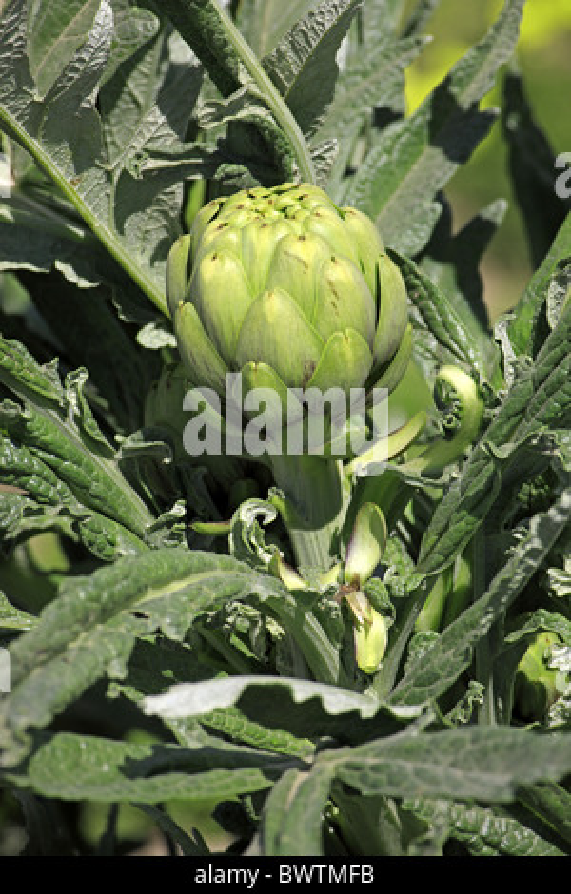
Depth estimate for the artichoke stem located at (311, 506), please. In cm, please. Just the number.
70.7

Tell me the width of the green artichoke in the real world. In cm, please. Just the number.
9.8

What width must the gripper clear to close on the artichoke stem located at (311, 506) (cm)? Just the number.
2.8

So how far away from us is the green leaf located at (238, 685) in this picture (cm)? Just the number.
60.4

